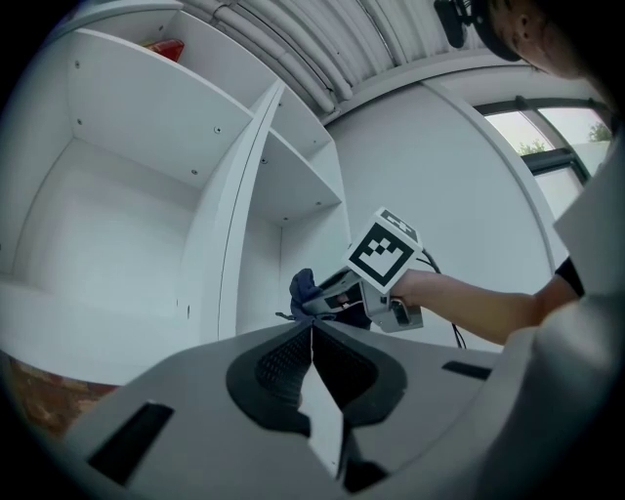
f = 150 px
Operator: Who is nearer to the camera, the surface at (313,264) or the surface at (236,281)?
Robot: the surface at (236,281)
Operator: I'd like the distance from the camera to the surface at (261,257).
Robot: 42.5 centimetres
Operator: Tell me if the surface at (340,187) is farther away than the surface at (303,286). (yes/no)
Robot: yes
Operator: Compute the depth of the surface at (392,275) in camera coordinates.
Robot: 14.4 centimetres
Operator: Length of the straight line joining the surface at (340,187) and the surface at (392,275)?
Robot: 35.3 centimetres
